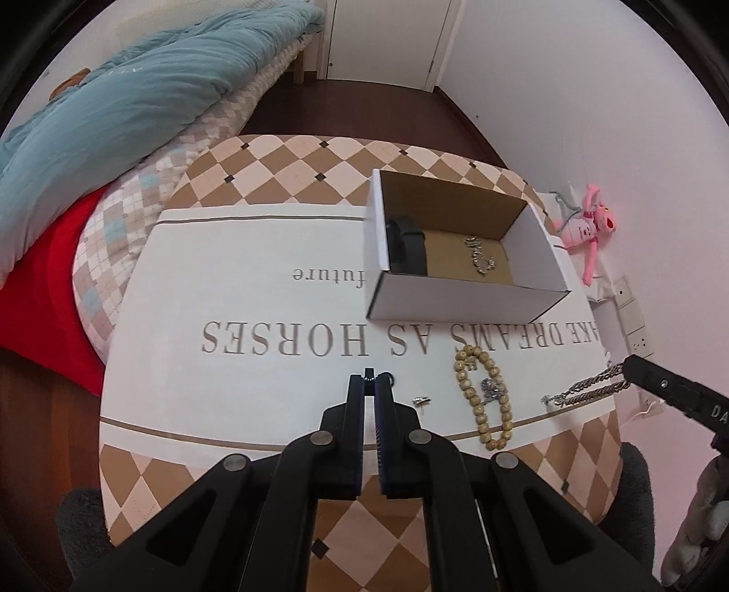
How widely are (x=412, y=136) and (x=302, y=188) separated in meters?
1.277

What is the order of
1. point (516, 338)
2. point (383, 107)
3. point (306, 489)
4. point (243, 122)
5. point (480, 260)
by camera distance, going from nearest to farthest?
1. point (306, 489)
2. point (516, 338)
3. point (480, 260)
4. point (243, 122)
5. point (383, 107)

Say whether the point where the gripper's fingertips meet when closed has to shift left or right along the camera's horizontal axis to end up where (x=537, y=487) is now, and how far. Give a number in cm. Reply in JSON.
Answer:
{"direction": "right", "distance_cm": 4.7}

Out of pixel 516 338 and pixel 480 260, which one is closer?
pixel 516 338

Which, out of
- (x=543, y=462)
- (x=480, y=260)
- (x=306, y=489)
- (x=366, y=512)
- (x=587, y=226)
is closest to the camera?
(x=306, y=489)

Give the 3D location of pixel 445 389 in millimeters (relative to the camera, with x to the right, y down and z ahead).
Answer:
(67, 67, 224)

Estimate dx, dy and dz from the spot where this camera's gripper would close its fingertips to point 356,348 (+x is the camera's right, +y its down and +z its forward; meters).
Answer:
(-0.008, -0.003, 0.099)

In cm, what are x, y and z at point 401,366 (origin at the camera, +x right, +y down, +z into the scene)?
(2.9, 4.7, 22.8)

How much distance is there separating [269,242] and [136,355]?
0.175m

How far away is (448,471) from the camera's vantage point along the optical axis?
66 millimetres

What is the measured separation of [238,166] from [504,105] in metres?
1.438

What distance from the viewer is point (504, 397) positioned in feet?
0.729

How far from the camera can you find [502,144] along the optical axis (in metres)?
1.144

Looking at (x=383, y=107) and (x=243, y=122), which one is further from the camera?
(x=383, y=107)

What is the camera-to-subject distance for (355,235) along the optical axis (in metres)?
0.285

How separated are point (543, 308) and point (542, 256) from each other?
56mm

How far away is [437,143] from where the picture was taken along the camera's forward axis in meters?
1.282

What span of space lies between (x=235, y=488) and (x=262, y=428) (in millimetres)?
140

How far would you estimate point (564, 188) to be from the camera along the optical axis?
2.603 ft

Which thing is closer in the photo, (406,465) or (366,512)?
(406,465)

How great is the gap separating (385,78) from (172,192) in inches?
86.43

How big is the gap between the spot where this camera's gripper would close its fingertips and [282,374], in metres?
0.104

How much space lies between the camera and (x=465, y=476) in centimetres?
6.3

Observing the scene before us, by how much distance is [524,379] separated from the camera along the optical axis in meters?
0.239

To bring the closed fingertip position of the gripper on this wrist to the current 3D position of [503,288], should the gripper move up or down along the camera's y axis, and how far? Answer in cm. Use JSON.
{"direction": "up", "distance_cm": 5.1}

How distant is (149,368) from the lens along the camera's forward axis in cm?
18.8

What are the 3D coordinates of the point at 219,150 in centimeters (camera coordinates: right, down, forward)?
(-22.4, -24.2, 33.3)
